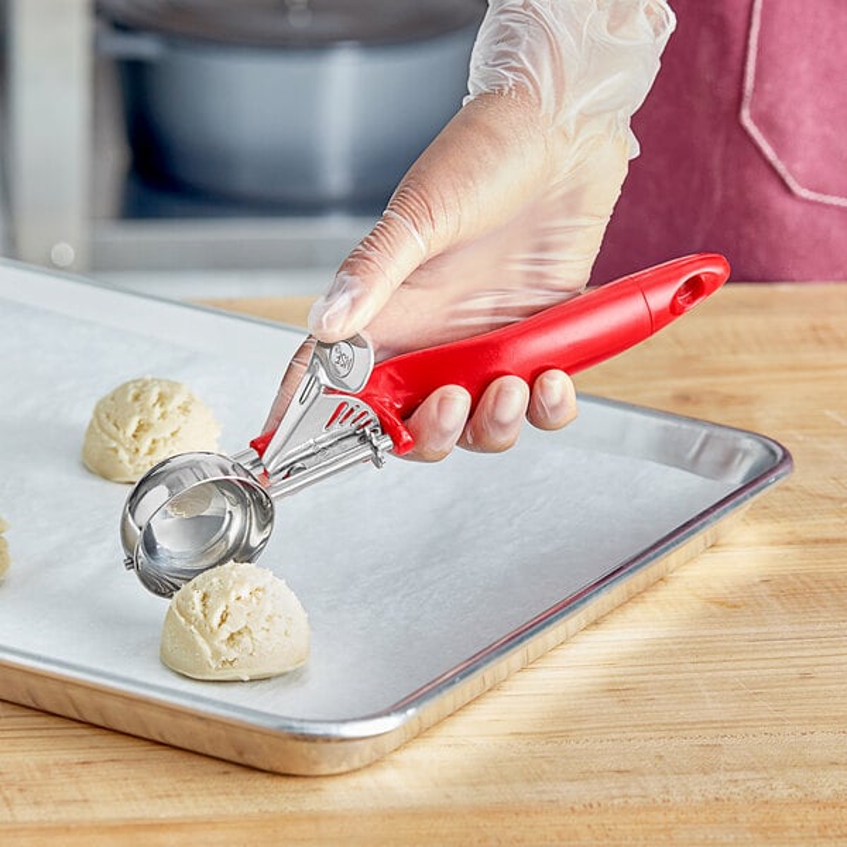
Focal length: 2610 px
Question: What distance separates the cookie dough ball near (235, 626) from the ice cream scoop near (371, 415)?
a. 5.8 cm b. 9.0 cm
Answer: b. 9.0 cm

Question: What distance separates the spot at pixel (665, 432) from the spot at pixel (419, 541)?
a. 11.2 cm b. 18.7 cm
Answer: a. 11.2 cm

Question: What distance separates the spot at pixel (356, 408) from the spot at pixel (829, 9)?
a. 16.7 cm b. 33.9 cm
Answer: b. 33.9 cm

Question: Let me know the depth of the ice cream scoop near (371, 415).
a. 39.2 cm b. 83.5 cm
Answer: b. 83.5 cm

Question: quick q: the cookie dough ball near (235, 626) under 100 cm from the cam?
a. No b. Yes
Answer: b. Yes

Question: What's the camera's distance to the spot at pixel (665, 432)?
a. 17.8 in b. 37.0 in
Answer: b. 37.0 in

